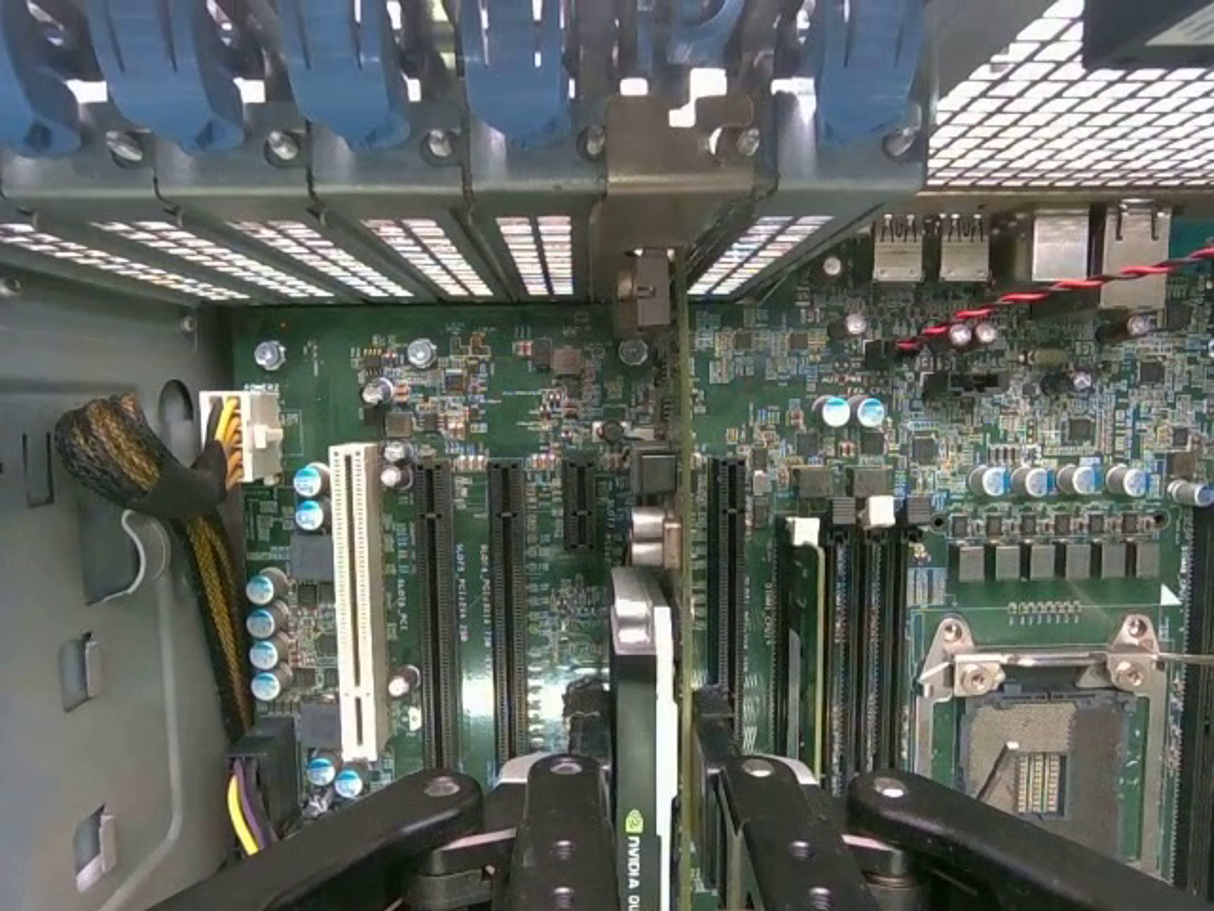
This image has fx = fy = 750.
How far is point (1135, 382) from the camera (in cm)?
21.4
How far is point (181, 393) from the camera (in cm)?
19.4
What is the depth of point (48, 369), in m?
0.144
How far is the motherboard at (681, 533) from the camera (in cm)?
21.8
